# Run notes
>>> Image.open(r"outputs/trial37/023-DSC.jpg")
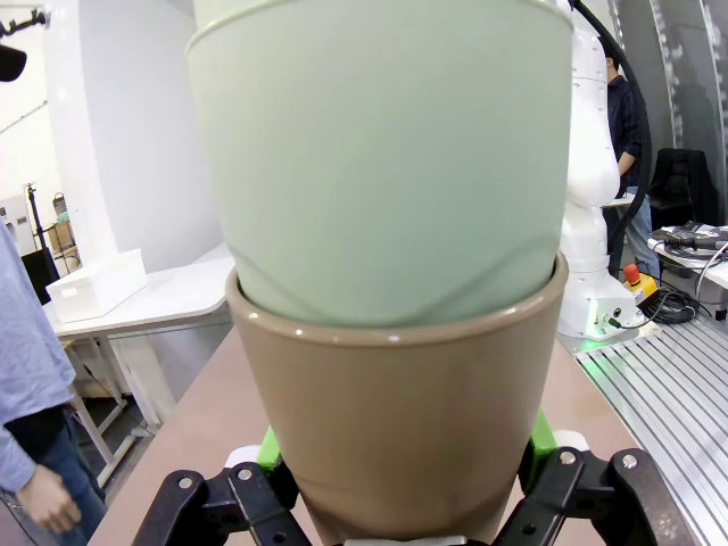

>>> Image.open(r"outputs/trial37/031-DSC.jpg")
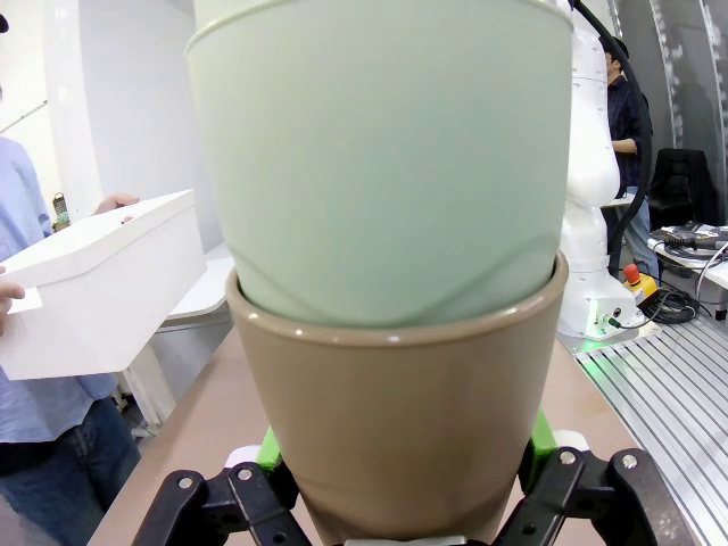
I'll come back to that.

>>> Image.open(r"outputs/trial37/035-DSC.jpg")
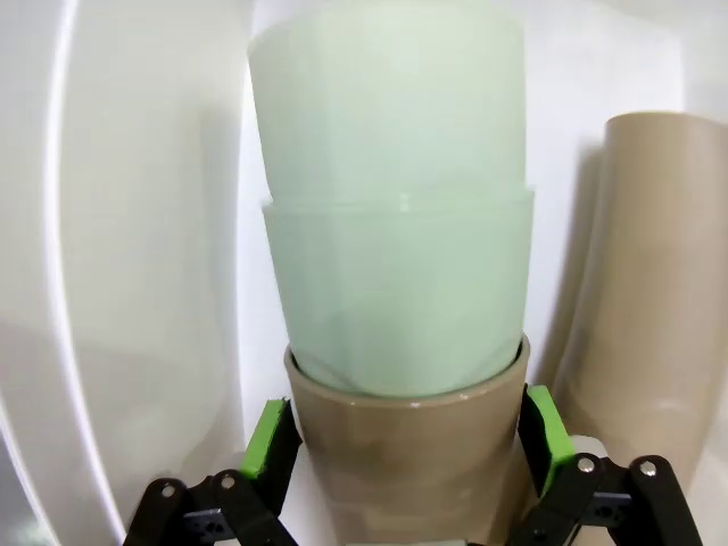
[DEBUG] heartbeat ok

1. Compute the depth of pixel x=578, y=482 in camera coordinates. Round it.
8 cm.
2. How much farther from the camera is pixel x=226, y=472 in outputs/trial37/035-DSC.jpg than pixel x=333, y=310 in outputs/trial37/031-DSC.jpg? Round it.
3 cm.
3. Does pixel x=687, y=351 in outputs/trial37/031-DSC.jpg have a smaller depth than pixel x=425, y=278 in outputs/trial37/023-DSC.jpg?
No.
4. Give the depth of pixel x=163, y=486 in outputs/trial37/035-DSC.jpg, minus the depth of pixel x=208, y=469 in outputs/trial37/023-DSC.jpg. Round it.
-36 cm.
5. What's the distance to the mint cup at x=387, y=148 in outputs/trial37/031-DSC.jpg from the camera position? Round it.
6 cm.
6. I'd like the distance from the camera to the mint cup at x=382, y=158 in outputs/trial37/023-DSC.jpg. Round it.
6 cm.
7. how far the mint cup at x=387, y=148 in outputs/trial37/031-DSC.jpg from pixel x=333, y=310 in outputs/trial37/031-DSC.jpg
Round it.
3 cm.
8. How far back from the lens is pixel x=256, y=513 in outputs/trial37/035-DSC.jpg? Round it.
8 cm.
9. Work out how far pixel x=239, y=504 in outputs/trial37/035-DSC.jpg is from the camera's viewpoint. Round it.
9 cm.
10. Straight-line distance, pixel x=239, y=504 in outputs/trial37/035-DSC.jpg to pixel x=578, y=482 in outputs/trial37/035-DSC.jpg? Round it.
8 cm.
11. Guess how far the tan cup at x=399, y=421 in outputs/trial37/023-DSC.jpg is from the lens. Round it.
7 cm.
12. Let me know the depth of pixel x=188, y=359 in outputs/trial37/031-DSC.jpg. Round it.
171 cm.
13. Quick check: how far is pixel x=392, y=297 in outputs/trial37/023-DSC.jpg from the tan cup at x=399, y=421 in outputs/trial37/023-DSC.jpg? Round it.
2 cm.
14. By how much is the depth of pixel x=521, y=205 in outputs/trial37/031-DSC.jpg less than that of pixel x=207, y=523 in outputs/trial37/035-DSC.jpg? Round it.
2 cm.
